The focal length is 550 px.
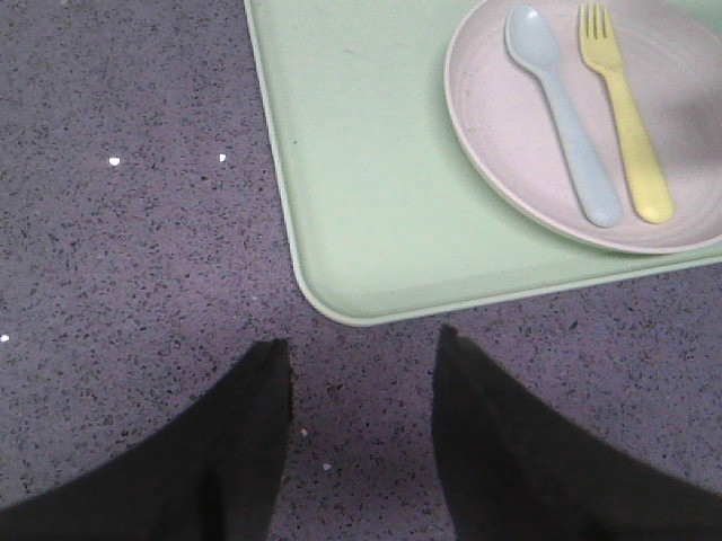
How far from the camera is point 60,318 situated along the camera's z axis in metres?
0.266

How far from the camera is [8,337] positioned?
259 millimetres

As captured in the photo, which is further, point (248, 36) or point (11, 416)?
point (248, 36)

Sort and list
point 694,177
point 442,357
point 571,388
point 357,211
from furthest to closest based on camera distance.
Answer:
1. point 694,177
2. point 357,211
3. point 571,388
4. point 442,357

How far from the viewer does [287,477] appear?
246 mm

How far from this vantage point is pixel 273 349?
0.356 feet

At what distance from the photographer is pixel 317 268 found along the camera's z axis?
11.36 inches

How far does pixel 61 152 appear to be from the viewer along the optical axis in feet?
0.996

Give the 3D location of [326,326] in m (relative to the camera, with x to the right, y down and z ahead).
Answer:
(-0.018, 0.041, 0.278)

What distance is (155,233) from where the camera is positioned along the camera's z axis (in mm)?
290

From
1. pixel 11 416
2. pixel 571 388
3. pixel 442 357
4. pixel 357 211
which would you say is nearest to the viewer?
pixel 442 357

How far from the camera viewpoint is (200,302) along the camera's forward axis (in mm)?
276

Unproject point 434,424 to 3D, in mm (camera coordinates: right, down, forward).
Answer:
(15, 37, 114)

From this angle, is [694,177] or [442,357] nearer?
[442,357]

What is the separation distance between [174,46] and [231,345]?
0.194m

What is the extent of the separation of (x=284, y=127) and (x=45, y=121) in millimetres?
132

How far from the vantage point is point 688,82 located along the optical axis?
36.0 cm

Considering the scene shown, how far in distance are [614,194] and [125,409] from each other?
27.7 cm

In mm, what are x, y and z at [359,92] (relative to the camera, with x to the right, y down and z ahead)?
(-2, -94, 343)

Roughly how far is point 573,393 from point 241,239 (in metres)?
0.187

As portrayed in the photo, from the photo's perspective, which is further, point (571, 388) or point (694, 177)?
point (694, 177)

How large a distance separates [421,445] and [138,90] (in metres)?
0.252
